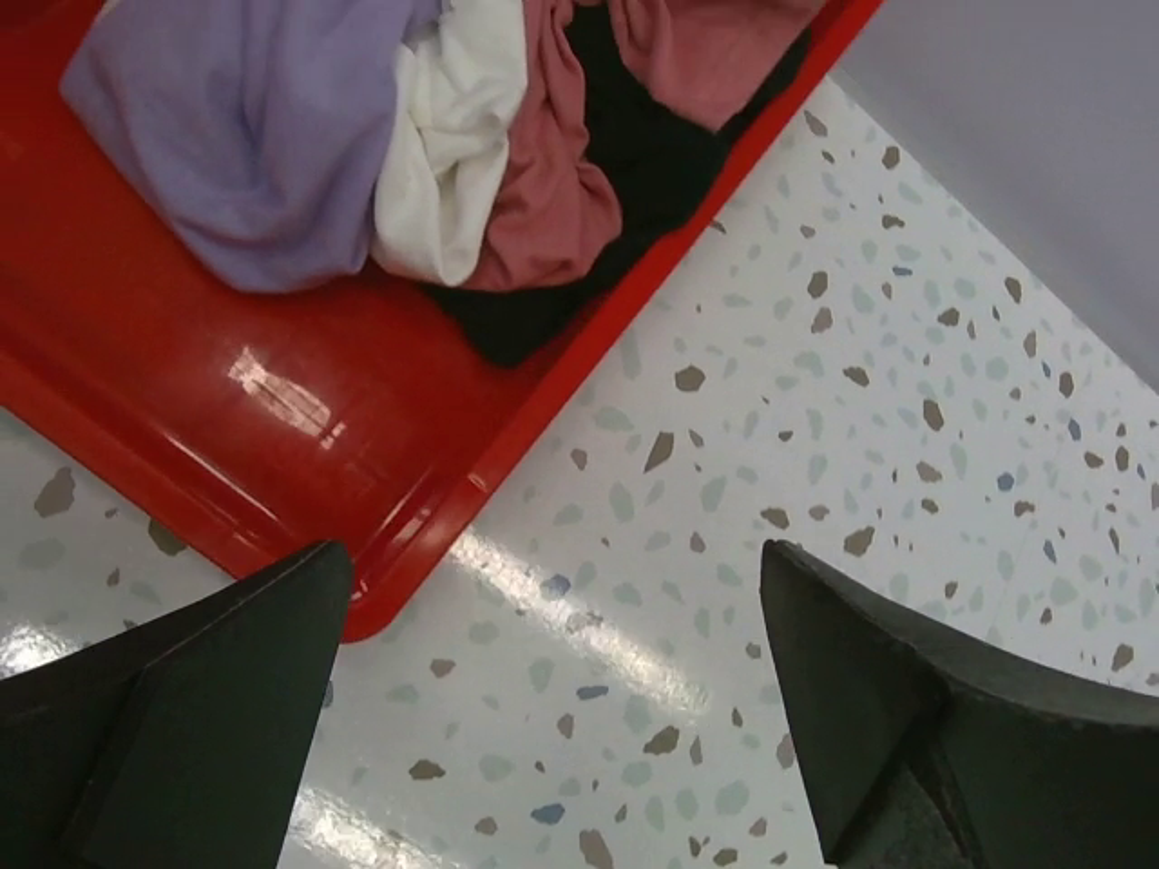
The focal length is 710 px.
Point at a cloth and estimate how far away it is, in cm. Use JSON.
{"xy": [460, 76], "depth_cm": 28.1}
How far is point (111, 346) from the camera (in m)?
0.292
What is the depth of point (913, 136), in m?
0.478
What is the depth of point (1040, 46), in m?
0.406
